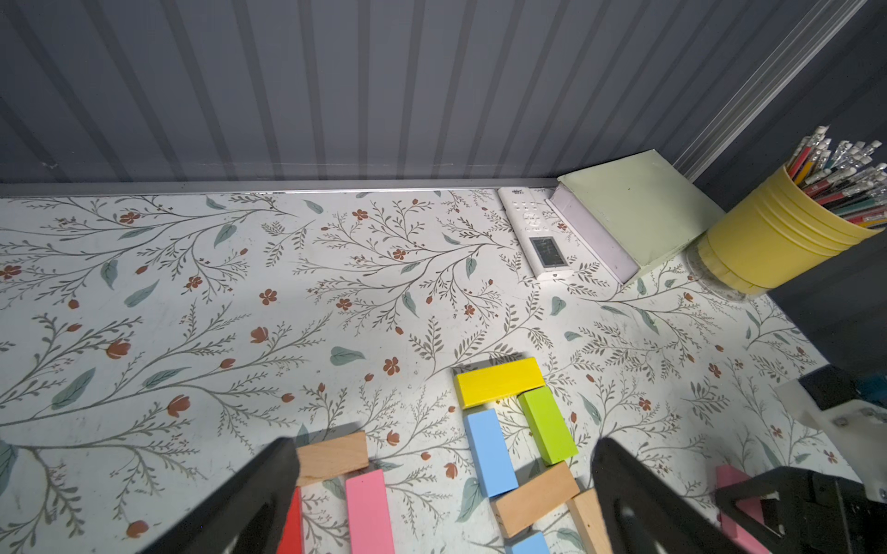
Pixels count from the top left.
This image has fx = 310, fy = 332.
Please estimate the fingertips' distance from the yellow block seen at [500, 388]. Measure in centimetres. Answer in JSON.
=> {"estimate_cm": 22}
